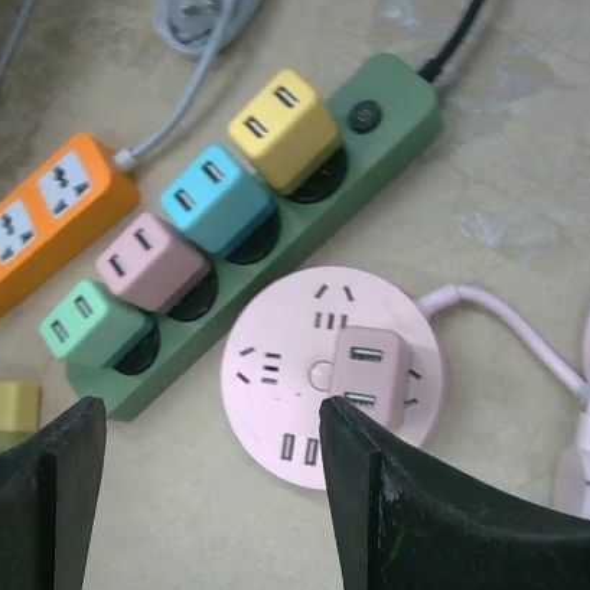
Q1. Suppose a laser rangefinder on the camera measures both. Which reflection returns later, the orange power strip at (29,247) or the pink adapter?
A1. the orange power strip

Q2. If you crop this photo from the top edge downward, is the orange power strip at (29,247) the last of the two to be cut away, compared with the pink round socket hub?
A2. no

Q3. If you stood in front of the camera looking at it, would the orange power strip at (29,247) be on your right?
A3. yes

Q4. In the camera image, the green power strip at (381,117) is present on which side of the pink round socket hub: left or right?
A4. right

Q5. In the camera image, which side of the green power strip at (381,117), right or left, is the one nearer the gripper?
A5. left

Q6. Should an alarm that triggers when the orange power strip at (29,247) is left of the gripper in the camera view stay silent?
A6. no

